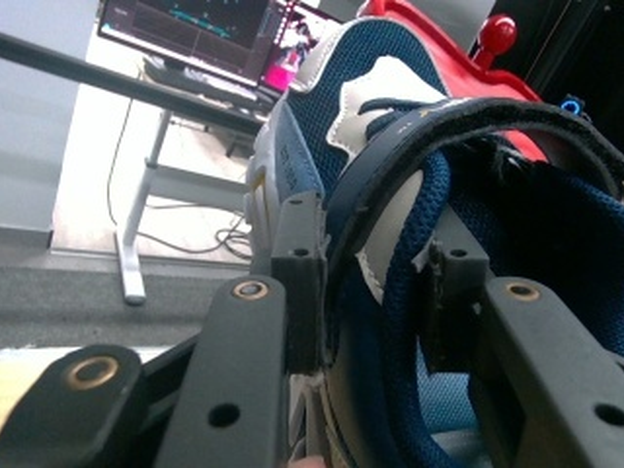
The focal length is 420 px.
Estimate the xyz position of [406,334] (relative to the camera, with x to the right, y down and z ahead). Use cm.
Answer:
(1.9, 2.1, 8.6)

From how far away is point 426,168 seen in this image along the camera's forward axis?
90 millimetres

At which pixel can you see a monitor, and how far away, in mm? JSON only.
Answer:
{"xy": [195, 30], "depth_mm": 1493}

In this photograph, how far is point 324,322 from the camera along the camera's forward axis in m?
0.090

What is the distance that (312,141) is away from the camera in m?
0.143

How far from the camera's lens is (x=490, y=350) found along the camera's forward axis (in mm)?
73

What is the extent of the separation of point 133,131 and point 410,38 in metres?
1.782

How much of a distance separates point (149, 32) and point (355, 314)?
1580 millimetres

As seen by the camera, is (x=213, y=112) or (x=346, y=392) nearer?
(x=346, y=392)

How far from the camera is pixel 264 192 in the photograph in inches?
6.34

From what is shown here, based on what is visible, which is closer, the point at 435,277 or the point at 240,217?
the point at 435,277

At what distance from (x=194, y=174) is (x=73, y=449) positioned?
1826 millimetres

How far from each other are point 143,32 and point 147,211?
0.955m

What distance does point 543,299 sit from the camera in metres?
0.069

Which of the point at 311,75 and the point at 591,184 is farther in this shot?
the point at 311,75

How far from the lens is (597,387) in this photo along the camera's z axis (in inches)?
2.03

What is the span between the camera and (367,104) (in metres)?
0.141

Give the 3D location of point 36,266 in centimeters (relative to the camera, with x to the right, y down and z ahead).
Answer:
(-94.9, 11.1, 150.5)
